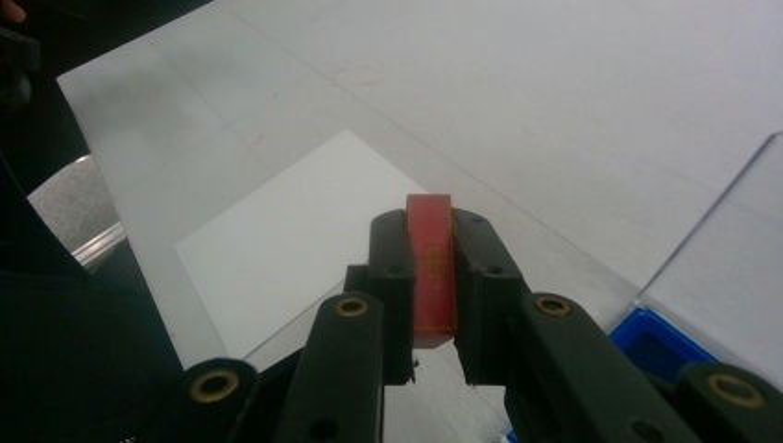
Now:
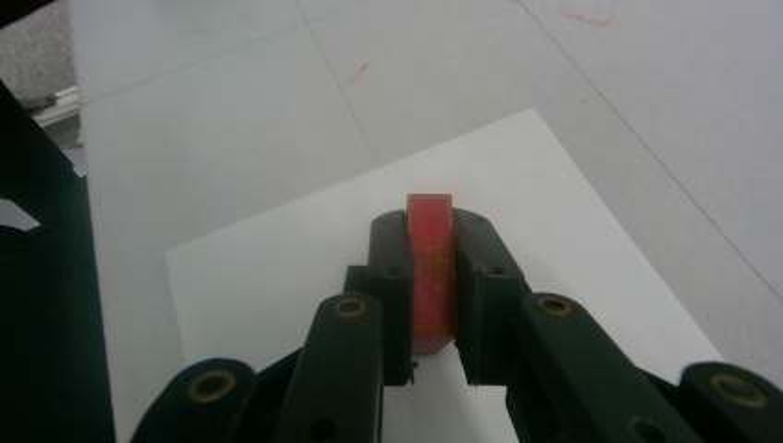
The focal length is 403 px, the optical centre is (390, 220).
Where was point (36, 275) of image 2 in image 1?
[104, 290]
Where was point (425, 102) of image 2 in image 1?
[295, 143]
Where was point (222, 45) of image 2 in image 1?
[184, 149]
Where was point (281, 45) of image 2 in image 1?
[216, 140]
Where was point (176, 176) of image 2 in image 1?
[172, 214]
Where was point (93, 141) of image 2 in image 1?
[124, 213]
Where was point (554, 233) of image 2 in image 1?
[362, 177]
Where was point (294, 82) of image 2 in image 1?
[226, 154]
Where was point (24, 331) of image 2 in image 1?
[106, 311]
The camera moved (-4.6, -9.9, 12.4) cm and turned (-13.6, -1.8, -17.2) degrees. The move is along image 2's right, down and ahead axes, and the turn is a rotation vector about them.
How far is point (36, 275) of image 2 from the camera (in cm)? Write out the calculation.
Match in image 1: (104, 290)
Lens distortion: small
With the camera's turn undone = (104, 290) rotated by (13.6, 1.8, 17.2) degrees = (126, 110)
Parallax in y = 110 − 275 = -165 px
Pixels from centre = 110 − 220 = -110 px
Depth = (focal length × move down − pixels from centre × move ahead) / parallax = (403 × (-9.9) − (-110) × 12.4) / (-165) = (-3989.7 − (-1364)) / (-165) = -2625.7 / (-165) = 15.9 cm
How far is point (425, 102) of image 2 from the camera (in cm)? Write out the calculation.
Match in image 1: (295, 143)
Lens distortion: small
With the camera's turn undone = (295, 143) rotated by (13.6, 1.8, 17.2) degrees = (345, 14)
Parallax in y = 14 − 102 = -88 px
Pixels from centre = 14 − 220 = -206 px
Depth = (focal length × move down − pixels from centre × move ahead) / parallax = (403 × (-9.9) − (-206) × 12.4) / (-88) = (-3989.7 − (-2554.4)) / (-88) = -1435.3 / (-88) = 16.3 cm
